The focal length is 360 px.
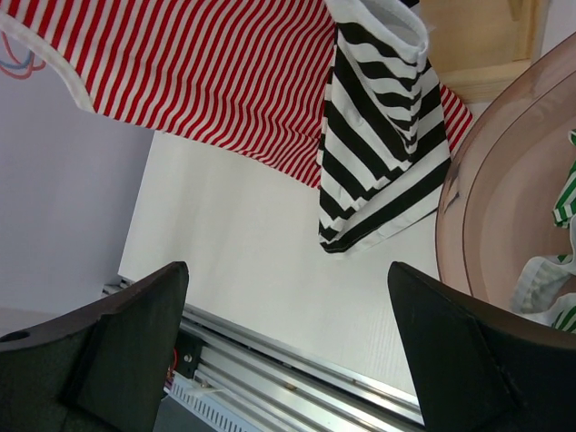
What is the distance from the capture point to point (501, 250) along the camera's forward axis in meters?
0.346

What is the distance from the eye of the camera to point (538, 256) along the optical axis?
1.089 ft

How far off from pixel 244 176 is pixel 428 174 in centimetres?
33.5

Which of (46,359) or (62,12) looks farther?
(62,12)

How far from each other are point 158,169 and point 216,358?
471 millimetres

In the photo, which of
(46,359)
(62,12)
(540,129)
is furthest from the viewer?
(540,129)

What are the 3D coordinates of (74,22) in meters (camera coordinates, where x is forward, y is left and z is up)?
(0.273, 0.164, 0.149)

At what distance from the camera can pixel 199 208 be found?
713 mm

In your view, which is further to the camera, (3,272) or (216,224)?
(3,272)

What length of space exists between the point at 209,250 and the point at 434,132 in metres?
0.441

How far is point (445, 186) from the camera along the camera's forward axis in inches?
12.22

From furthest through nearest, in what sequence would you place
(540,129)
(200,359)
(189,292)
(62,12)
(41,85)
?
(41,85) → (189,292) → (200,359) → (540,129) → (62,12)

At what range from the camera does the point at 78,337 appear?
0.073 meters

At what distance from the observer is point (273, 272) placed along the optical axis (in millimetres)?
559

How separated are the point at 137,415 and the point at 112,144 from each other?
2.939ft

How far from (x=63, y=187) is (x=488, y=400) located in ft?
3.012

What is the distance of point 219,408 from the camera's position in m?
0.568

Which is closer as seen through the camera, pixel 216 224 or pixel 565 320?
pixel 565 320

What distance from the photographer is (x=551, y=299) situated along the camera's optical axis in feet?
1.011

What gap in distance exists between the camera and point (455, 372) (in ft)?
0.294

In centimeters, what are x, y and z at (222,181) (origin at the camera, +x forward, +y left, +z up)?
(68.7, 12.6, 6.5)

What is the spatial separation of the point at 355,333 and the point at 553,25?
418mm

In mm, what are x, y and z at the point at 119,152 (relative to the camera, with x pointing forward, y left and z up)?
(888, 420, 157)
